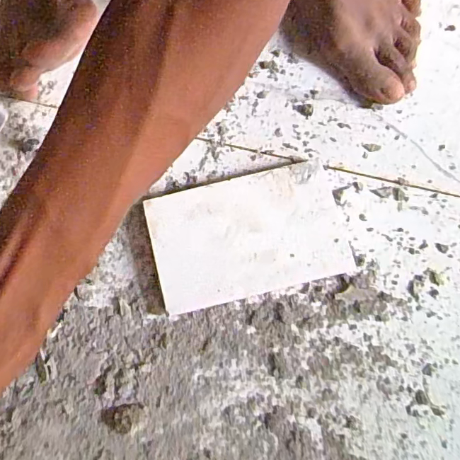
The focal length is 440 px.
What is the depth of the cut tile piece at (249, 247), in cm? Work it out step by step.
Opposite edges: (153, 258), (342, 213)
Physical size ≈ 14.8 cm
Size in the image = √((342 − 153)² + (258 − 213)²) = 194 px
Distance = focal length × physical size ÷ size in the image = 440 × 14.8 ÷ 194 = 33.6 cm
